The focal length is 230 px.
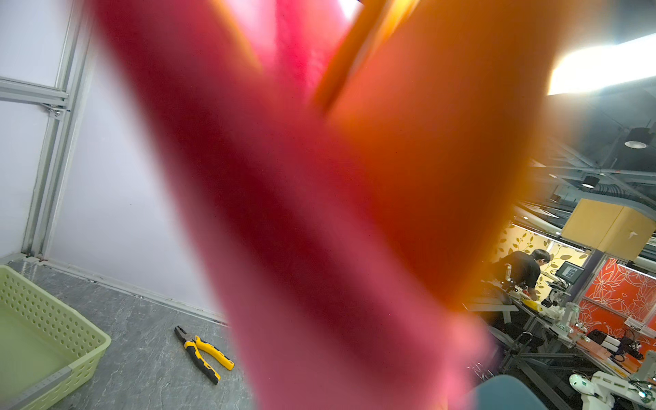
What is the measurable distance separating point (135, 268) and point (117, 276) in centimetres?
5.7

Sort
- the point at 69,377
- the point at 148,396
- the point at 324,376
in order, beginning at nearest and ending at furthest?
the point at 324,376 → the point at 69,377 → the point at 148,396

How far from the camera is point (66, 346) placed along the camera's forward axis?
0.447 m

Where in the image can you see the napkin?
(284, 212)

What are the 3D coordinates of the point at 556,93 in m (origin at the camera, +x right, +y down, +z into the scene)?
(0.083, -0.037, 0.085)

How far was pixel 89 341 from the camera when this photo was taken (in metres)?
0.436

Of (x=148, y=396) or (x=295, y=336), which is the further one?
(x=148, y=396)

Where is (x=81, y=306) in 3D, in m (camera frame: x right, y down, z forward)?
(-0.595, 0.232, 0.545)

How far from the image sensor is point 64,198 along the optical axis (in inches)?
24.61

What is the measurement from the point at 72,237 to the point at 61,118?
0.303 meters

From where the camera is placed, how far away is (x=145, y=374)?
48.3 centimetres

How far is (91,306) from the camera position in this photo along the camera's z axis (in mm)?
554

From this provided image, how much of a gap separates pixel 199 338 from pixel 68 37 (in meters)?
0.730

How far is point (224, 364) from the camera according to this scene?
0.564m

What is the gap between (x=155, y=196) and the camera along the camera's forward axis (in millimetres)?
649

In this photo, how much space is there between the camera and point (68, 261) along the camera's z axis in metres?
0.655

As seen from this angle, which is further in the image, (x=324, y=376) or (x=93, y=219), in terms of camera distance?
(x=93, y=219)
